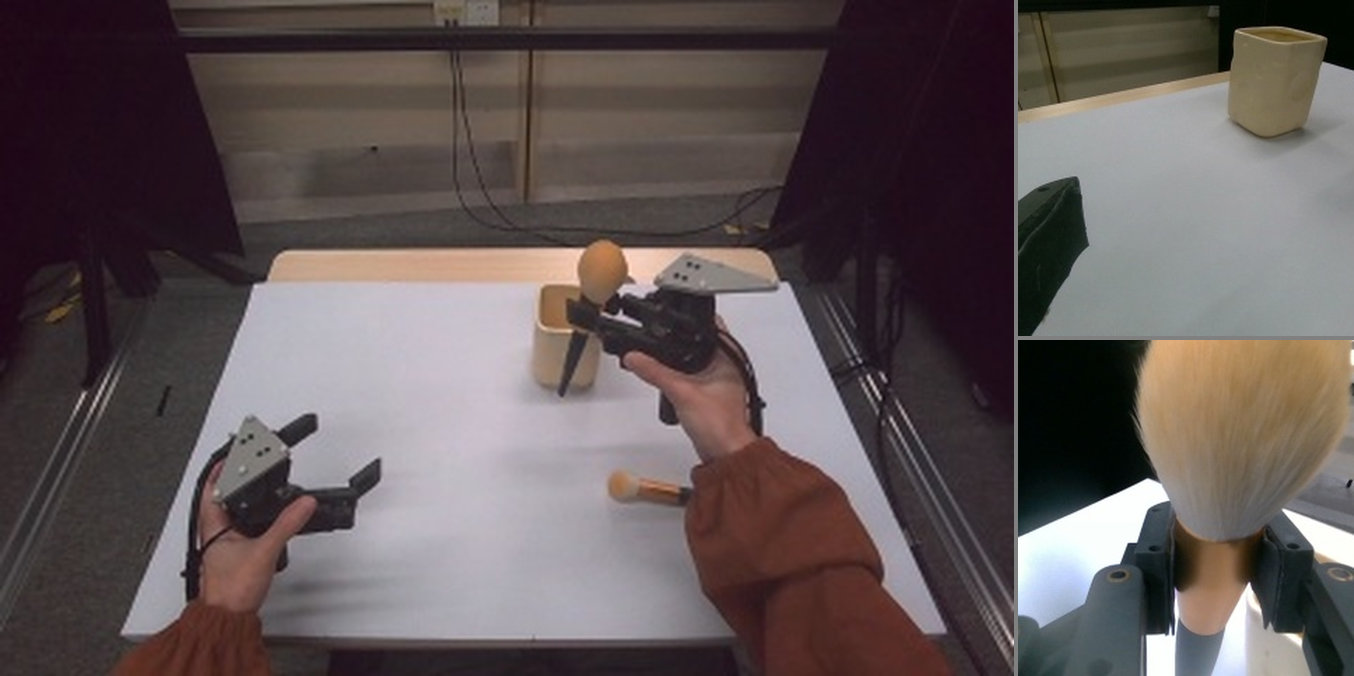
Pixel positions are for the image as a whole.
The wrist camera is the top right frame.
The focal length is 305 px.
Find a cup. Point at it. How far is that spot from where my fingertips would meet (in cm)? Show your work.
Where the fingertips would meet: pixel (1221, 188), depth ≈ 11.4 cm
Cup: pixel (1276, 79), depth ≈ 31.3 cm
Forward = object depth - fingertip depth = 31.3 - 11.4 = 19.9 cm
Right of the fingertips ≈ 7.3 cm
Down from the fingertips ≈ -10.0 cm
Distance = √(forward² + right² + down²) = √(19.9² + 7.3² + (-10.0)²) = 23.4 cm
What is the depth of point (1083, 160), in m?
0.307
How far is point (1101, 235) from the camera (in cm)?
22.5
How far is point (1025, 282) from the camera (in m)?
0.064
